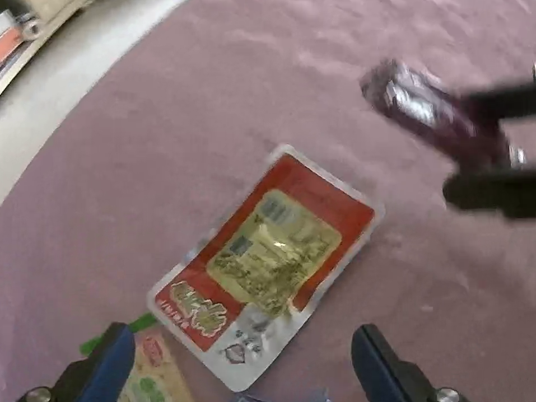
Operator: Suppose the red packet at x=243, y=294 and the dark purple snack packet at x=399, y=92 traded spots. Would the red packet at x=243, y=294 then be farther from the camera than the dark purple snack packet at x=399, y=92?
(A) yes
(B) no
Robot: B
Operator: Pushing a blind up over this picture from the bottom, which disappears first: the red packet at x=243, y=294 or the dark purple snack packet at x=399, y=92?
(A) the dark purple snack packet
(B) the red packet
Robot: B
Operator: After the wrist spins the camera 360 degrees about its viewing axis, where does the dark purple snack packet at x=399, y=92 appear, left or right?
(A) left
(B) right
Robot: B
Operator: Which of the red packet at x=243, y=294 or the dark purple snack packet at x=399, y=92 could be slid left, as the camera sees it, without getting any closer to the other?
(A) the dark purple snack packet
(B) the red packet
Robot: B
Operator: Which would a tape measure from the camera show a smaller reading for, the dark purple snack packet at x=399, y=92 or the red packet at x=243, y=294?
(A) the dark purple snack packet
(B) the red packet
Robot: A
